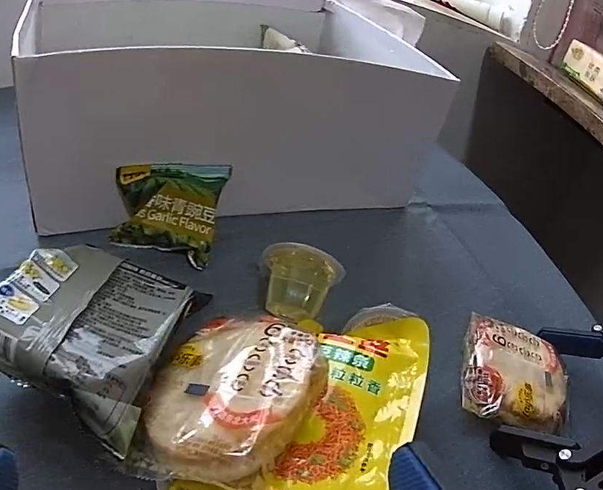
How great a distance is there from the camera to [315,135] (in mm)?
286

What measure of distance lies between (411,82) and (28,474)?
311 millimetres

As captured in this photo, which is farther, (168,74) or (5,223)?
(5,223)

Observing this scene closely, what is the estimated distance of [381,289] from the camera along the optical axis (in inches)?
11.53

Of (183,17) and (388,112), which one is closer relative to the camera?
(388,112)

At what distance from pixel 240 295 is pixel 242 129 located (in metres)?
0.098

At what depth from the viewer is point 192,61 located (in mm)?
217

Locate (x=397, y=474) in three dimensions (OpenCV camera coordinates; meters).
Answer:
(0.026, 0.055, 0.101)

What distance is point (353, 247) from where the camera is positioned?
317mm

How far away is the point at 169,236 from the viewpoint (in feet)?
0.819

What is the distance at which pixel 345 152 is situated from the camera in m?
0.306

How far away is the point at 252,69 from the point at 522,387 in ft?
0.778

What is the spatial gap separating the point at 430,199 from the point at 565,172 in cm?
97.2

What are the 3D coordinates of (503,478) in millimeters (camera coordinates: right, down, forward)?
(122, 124, 214)

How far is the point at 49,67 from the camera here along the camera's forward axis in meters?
0.183

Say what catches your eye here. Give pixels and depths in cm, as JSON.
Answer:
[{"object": "yellow pouch", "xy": [355, 468], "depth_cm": 15.5}, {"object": "green garlic-flavour pea packet", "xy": [175, 207], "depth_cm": 25.1}, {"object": "grey-green foil bag", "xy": [76, 328], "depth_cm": 16.6}, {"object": "jelly cup", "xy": [300, 284], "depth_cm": 24.3}, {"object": "white box", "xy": [216, 130], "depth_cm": 25.3}]

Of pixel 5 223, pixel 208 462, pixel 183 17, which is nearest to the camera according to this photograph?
pixel 208 462

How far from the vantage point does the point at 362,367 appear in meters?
0.193
